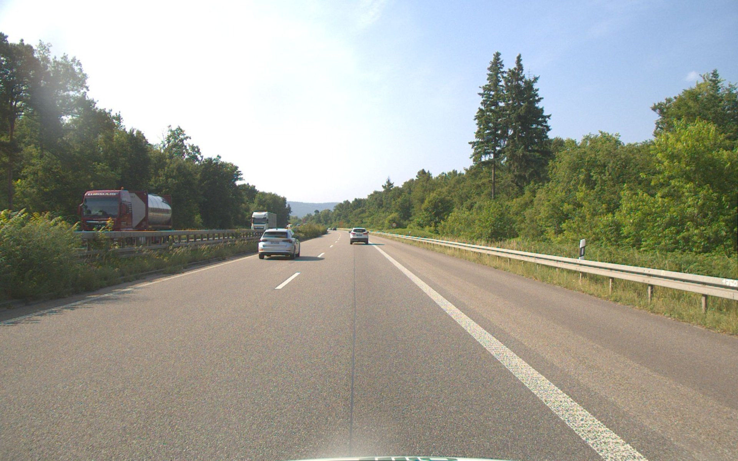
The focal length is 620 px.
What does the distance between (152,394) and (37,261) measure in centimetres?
882

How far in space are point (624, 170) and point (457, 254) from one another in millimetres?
17123

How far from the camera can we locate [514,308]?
1257 centimetres

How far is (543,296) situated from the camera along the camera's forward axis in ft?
48.4

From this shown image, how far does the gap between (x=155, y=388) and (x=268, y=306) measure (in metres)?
6.34

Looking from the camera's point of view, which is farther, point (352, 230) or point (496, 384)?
point (352, 230)

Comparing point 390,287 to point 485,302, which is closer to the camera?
point 485,302

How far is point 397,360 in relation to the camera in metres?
7.37

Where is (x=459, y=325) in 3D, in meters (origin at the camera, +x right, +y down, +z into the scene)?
(1.39, 1.56, 10.27)

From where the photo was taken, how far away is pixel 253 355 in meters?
7.61

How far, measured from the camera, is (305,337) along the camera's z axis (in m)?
8.88

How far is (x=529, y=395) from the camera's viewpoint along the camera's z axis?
599 cm

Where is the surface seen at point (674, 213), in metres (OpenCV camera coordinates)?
(9.66, -0.42, 20.03)

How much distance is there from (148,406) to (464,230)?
203 feet

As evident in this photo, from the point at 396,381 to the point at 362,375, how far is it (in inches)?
17.1

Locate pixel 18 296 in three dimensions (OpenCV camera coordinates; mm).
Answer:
(-6747, 1260, 11749)

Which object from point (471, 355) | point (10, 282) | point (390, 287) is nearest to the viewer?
point (471, 355)

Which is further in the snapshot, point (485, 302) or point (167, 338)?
point (485, 302)

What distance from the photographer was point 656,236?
19411 millimetres

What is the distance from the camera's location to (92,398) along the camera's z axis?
5760 mm

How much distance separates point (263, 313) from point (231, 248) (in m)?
24.6

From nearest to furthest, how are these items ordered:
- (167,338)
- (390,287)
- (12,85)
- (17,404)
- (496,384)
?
(17,404) → (496,384) → (167,338) → (390,287) → (12,85)

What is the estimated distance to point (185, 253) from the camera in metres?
24.8
